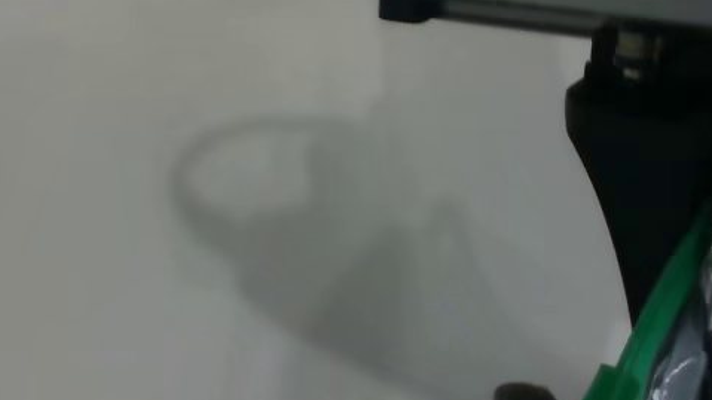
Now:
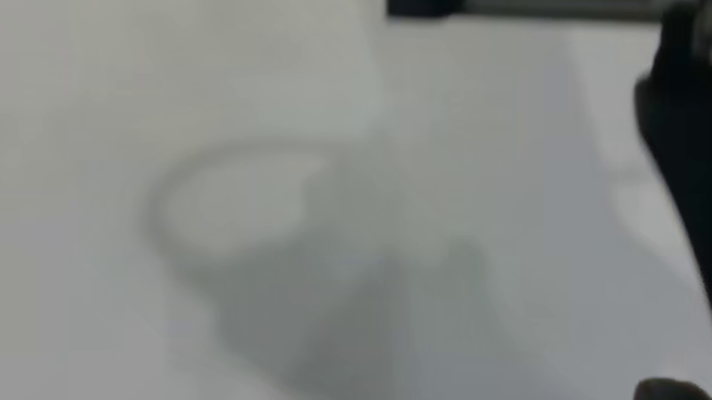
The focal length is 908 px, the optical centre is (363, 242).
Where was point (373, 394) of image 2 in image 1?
[374, 342]
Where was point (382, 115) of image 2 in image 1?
[379, 94]
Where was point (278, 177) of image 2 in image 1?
[287, 151]
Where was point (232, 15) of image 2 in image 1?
[243, 3]
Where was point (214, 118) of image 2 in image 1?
[229, 98]
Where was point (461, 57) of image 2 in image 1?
[450, 41]
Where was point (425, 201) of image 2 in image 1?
[418, 172]
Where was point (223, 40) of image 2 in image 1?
[235, 27]
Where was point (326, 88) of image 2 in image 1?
[328, 70]
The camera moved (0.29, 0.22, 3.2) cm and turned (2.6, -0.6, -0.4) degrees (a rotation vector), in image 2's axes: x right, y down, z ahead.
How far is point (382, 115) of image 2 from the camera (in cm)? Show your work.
Match in image 1: (379, 94)
Lens distortion: small
Without the rotation = (379, 94) rotated by (-2.6, 0.6, 0.4) degrees = (389, 136)
Parallax in y = 136 - 115 = 21 px
Pixels from centre = 136 - 242 = -106 px
Depth = (focal length * move down - pixels from centre * move ahead) / parallax = (908 * 0.22 - (-106) * 3.2) / 21 = (199.76 - (-339.2)) / 21 = 538.96 / 21 = 25.7 cm
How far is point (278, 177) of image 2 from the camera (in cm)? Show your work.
Match in image 1: (287, 151)
Lens distortion: small
Without the rotation = (287, 151) rotated by (-2.6, 0.6, 0.4) degrees = (297, 192)
Parallax in x = 297 - 278 = 19 px
Pixels from centre = 297 - 363 = -66 px
Depth = (focal length * move right - pixels from centre * move ahead) / parallax = (908 * 0.29 - (-66) * 3.2) / 19 = (263.32 - (-211.2)) / 19 = 474.52 / 19 = 25.0 cm
